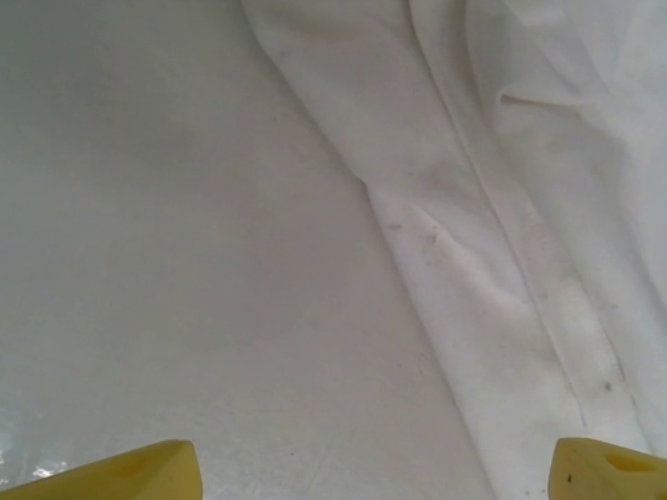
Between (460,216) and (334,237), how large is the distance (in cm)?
4.2

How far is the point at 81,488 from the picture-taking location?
7.5 centimetres

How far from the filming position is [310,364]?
0.559 ft

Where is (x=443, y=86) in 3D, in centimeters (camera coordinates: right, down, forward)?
(3.4, -5.0, 16.6)

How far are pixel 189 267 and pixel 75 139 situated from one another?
0.045 m

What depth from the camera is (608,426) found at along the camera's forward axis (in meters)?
0.202

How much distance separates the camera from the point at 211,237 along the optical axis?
0.517 feet

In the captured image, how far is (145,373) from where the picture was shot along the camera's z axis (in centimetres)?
16.0

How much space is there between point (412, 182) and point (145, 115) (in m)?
0.079

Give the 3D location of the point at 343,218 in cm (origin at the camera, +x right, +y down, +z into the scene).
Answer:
(0.3, -1.0, 16.5)

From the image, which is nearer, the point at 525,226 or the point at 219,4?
the point at 219,4

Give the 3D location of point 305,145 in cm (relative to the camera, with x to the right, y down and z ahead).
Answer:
(-0.8, -3.0, 15.9)

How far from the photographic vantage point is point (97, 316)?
0.506 ft

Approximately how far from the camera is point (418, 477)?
0.610 feet

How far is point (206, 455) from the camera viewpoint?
0.550 ft

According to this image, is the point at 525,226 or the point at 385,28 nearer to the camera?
the point at 385,28

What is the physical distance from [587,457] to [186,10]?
0.459 feet

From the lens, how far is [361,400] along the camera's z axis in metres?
0.176

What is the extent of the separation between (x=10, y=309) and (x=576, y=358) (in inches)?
7.21

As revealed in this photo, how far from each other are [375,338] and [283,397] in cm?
3.5
